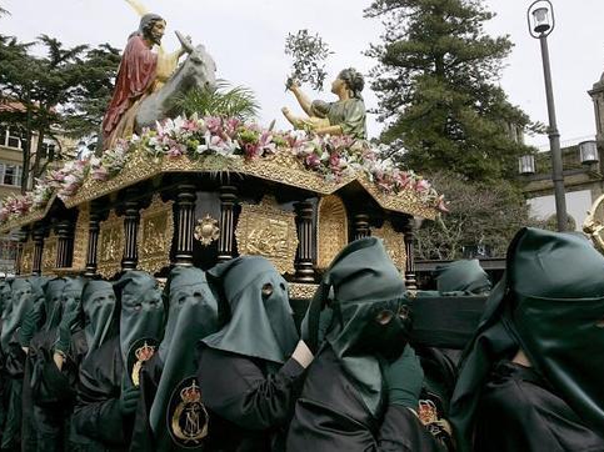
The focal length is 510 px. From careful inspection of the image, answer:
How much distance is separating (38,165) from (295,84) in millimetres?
31413

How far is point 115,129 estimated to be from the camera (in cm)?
765

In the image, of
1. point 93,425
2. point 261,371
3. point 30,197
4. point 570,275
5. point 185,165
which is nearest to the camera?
point 570,275

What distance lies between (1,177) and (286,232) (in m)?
43.9

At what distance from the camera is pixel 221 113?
5.73 meters

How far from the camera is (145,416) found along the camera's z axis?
3.01 meters

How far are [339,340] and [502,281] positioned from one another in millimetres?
671

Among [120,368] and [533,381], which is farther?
[120,368]

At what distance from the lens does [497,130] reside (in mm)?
25238

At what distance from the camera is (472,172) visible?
25386 mm

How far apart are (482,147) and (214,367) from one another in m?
25.2

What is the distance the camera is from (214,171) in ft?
15.7

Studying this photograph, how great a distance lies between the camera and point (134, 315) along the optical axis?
11.6 feet

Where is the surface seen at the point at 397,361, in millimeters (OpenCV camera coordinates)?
(392, 559, 2107)

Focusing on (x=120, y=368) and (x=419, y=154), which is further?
(x=419, y=154)

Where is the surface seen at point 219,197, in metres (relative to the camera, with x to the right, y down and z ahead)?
(-0.81, -0.28, 5.06)

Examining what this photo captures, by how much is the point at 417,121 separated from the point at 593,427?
83.7ft

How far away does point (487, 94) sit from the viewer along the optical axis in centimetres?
2691

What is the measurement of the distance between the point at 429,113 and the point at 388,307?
25.2m

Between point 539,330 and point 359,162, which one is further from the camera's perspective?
point 359,162

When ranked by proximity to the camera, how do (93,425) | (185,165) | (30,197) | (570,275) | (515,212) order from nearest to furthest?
(570,275)
(93,425)
(185,165)
(30,197)
(515,212)

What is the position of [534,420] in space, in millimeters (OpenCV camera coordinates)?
(708, 592, 1554)

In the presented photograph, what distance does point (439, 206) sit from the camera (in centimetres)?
682
